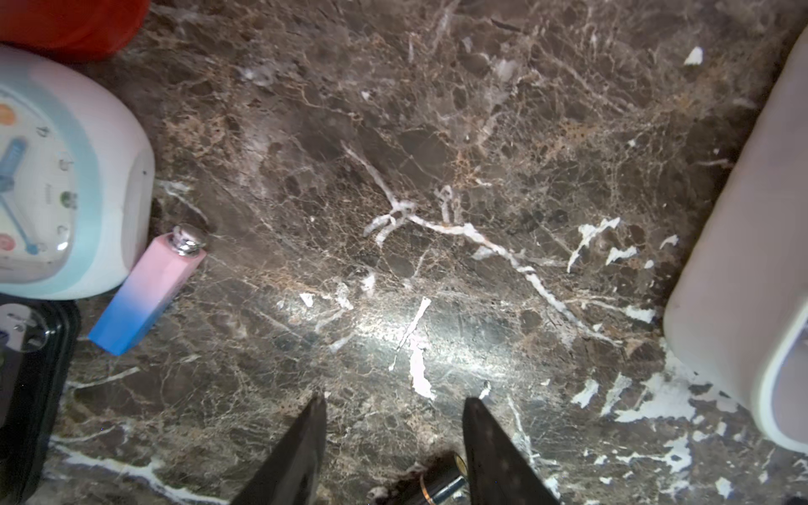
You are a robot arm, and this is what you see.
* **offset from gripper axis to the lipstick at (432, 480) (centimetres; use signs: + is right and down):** (2.9, 15.7)
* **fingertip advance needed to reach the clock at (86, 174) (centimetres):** 6.0
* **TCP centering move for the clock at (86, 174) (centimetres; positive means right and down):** (-13.2, -6.1)
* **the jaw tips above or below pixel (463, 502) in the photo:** above
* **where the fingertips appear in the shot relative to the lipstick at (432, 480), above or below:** above
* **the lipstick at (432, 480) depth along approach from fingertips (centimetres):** 5.8
